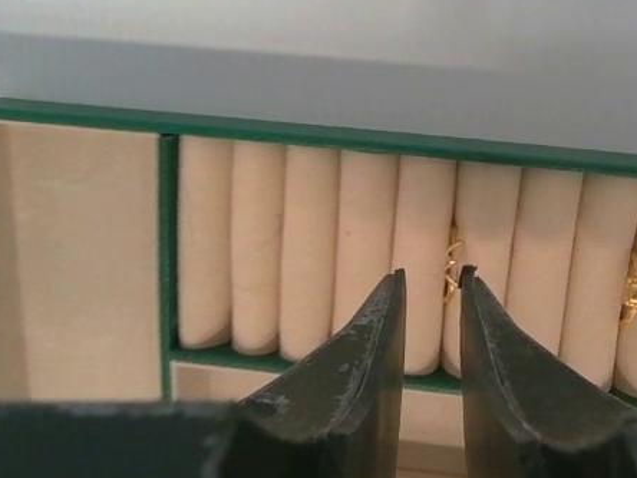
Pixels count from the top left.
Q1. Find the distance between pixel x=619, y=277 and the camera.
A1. 15.4 centimetres

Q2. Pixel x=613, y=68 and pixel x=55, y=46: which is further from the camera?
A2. Pixel x=55, y=46

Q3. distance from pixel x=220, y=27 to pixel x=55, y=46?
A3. 5.3 centimetres

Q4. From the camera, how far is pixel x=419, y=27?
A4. 17.0 centimetres

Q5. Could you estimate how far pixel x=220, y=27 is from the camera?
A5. 18.7 centimetres

